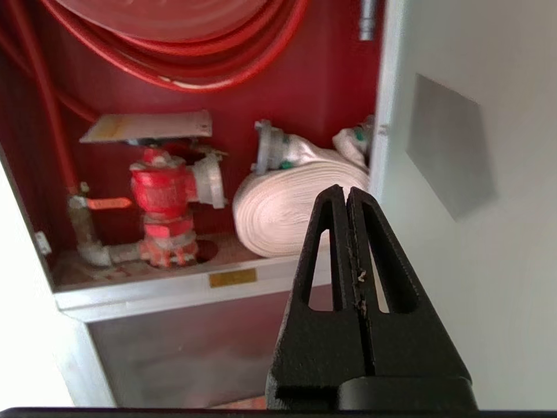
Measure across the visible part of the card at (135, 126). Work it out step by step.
Actual size ≈ 19.5 cm
Opposite edges: (90, 129), (211, 123)
Apparent size = √((211 − 90)² + (129 − 123)²) = 121 px
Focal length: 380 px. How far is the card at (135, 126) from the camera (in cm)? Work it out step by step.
Depth = focal length × actual size ÷ apparent size = 380 × 19.5 ÷ 121 = 61.2 cm
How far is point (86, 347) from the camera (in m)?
0.72
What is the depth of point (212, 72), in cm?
60.2
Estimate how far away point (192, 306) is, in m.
0.74
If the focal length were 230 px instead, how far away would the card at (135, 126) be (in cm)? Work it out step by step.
Depth = focal length × actual size ÷ apparent size = 230 × 19.5 ÷ 121 = 37.1 cm
